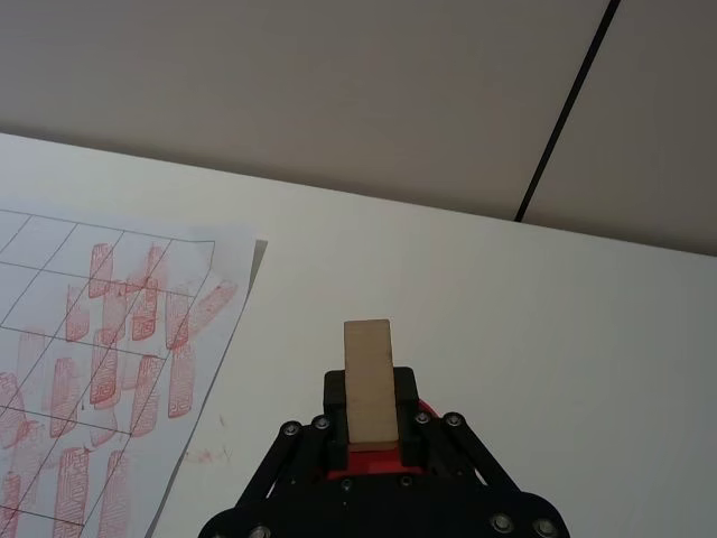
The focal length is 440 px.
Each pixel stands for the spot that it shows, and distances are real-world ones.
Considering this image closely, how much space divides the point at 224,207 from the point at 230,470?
0.513 ft

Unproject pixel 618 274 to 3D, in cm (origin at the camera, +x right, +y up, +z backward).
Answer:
(14.9, -0.3, -25.2)

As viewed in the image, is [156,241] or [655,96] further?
[156,241]

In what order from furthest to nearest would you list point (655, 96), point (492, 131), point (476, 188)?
1. point (476, 188)
2. point (492, 131)
3. point (655, 96)

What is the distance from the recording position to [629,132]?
0.223 meters

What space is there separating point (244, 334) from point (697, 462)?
230 millimetres

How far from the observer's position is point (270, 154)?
0.296m

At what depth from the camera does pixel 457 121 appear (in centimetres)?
24.3

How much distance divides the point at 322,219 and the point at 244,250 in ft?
0.167

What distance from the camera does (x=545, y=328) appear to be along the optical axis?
23.7 cm

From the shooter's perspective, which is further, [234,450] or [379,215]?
[379,215]

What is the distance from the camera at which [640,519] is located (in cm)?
19.5

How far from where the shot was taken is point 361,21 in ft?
0.702

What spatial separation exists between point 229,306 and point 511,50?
0.194 metres

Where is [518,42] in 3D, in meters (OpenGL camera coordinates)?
(0.073, 0.105, -0.203)

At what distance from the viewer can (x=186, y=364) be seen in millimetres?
230

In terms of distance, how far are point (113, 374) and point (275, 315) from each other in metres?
0.088

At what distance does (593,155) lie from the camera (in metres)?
0.237

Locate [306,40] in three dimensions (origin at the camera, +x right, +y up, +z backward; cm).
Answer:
(-2.8, 11.9, -22.9)

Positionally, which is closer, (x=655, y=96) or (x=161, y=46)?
(x=655, y=96)

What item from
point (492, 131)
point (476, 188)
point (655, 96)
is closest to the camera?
point (655, 96)

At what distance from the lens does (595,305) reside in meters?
0.243

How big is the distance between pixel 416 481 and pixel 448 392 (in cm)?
11.4
